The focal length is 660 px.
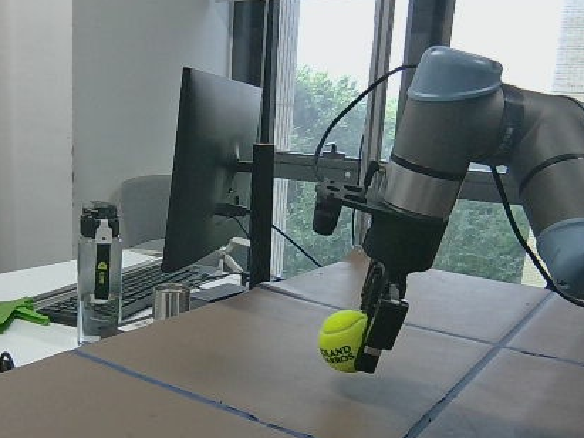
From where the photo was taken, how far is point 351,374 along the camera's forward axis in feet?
2.477

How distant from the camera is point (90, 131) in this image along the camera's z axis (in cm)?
238.0

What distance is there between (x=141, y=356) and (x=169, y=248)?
0.297 metres

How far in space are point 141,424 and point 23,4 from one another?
84.00 inches

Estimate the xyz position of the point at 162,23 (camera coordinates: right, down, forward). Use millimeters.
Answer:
(-512, -769, 2656)

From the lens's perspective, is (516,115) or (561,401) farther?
(561,401)

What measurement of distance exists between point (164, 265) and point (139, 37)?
1741mm

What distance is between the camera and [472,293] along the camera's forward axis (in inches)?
46.74

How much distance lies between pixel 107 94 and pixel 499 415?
2075 mm

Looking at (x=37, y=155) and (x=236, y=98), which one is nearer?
(x=236, y=98)

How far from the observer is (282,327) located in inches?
35.80

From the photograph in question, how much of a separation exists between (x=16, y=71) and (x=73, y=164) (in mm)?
407

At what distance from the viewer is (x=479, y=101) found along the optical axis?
22.92 inches

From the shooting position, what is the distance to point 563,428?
25.86 inches

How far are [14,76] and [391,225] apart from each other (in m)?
2.153

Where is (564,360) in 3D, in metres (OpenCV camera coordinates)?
(0.354, 0.184, 0.863)

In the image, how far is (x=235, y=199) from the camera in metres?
1.328

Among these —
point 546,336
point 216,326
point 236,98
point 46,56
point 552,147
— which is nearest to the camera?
point 552,147

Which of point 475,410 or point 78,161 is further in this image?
point 78,161

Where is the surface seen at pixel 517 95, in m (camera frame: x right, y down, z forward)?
(0.200, -0.108, 0.608)

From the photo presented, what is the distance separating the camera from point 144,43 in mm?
2578

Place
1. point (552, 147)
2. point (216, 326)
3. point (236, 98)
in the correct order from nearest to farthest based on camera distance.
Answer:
point (552, 147) → point (216, 326) → point (236, 98)

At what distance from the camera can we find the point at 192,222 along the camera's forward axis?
43.61 inches
